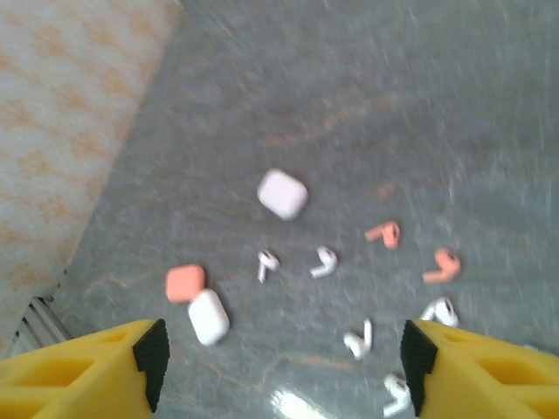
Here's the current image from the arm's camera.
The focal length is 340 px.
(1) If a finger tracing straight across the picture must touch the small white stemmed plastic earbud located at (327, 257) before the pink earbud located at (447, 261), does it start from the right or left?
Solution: Left.
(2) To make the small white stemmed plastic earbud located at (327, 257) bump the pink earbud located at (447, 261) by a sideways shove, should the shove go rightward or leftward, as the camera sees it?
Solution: Rightward.
